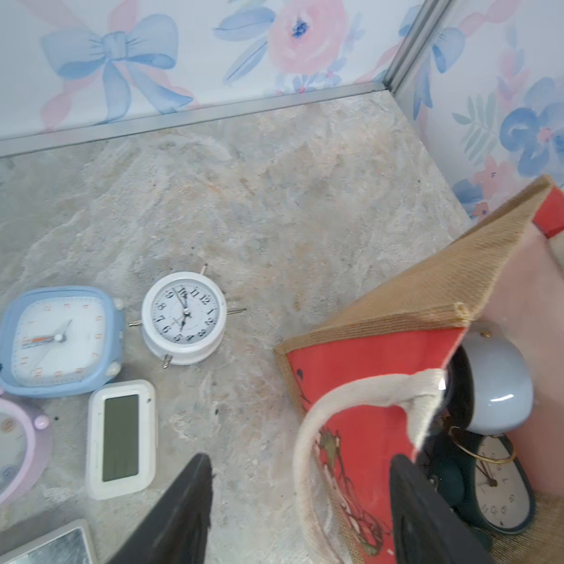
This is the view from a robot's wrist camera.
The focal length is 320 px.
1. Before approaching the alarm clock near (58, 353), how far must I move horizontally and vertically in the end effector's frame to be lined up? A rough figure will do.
Left by 9 inches and down by 4 inches
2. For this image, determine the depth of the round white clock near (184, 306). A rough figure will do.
Roughly 13 inches
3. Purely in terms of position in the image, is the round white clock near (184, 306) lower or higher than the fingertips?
Higher
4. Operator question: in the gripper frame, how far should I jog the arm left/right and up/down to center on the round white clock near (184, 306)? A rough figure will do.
Left by 5 inches and down by 3 inches
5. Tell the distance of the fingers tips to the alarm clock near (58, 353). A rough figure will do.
Roughly 12 inches
